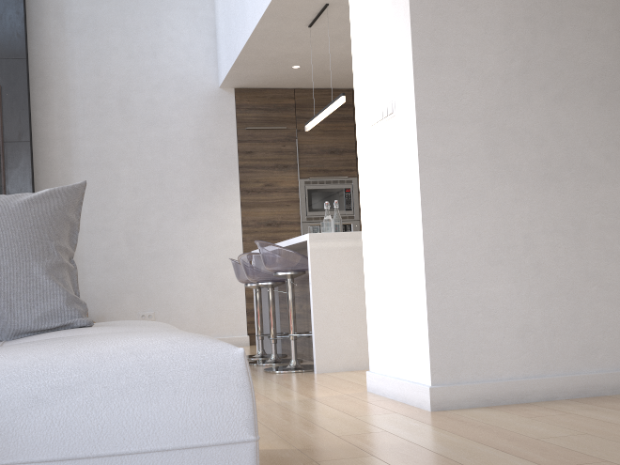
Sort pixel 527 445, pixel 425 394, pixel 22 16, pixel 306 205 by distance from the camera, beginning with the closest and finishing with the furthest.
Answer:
pixel 527 445
pixel 425 394
pixel 22 16
pixel 306 205

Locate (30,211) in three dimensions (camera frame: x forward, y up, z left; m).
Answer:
(2.20, 0.05, 0.74)

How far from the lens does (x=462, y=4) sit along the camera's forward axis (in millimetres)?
3469

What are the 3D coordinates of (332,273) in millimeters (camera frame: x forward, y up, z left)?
(5066, -252, -134)

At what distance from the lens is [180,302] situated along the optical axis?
25.7 ft

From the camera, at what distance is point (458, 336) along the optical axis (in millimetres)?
3349

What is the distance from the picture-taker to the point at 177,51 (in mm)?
8015

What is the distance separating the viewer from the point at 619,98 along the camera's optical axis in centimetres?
362

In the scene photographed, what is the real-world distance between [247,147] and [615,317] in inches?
201

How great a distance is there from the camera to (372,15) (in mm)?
3832

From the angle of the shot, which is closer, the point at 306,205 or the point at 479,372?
the point at 479,372

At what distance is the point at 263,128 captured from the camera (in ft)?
26.8

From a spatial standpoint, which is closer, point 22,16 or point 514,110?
point 514,110

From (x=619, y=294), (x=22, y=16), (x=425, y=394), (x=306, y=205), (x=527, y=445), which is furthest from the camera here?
(x=306, y=205)

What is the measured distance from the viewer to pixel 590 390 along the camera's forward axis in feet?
11.4

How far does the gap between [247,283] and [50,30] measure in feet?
10.7

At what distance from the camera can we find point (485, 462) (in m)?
2.30

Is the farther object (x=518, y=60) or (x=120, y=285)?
(x=120, y=285)

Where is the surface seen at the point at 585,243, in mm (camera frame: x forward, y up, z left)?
(3528, -49, -1155)

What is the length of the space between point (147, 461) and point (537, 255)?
237 cm

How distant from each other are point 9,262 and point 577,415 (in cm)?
205

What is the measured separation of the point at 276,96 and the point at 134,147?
58.2 inches

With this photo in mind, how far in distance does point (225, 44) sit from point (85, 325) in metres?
5.84
